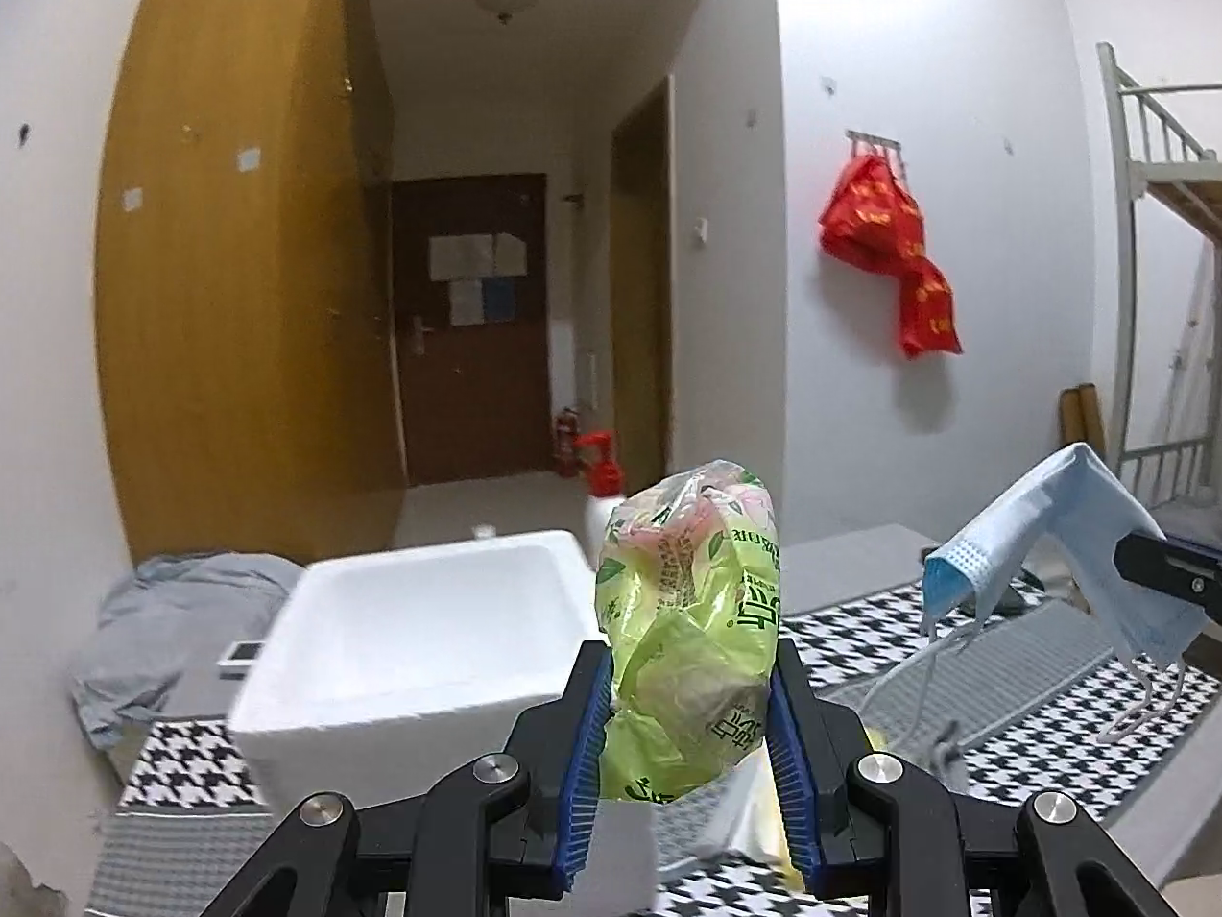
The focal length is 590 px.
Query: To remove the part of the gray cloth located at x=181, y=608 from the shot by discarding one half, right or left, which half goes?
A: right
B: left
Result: B
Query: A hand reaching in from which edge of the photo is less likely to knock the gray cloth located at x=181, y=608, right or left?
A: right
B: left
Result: A
